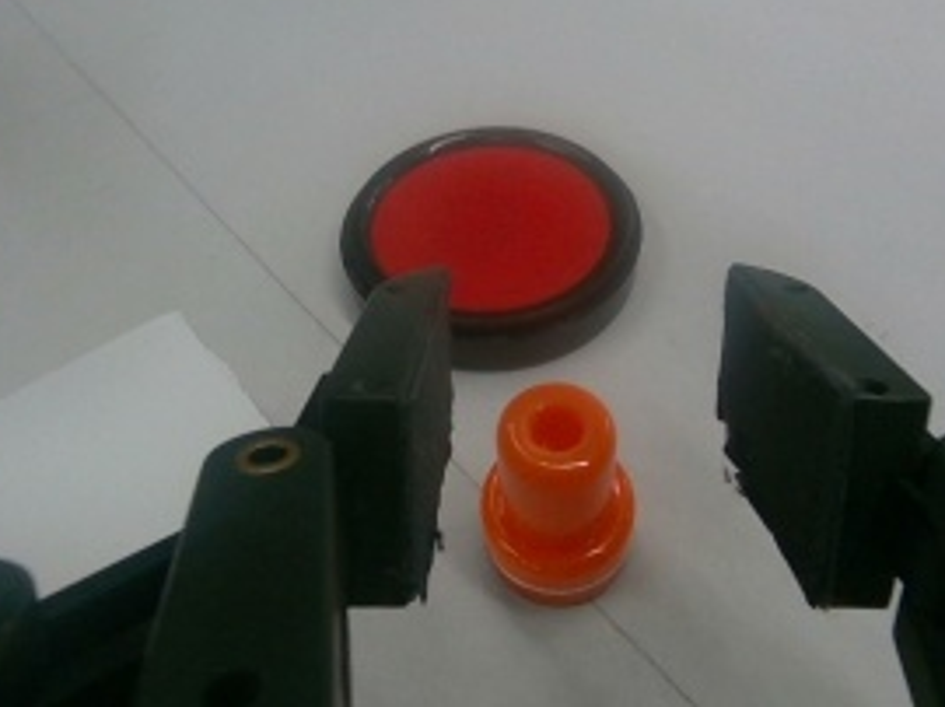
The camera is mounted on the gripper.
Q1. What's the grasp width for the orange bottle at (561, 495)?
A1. 2.5 centimeters

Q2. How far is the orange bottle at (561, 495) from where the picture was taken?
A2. 11.2 centimeters

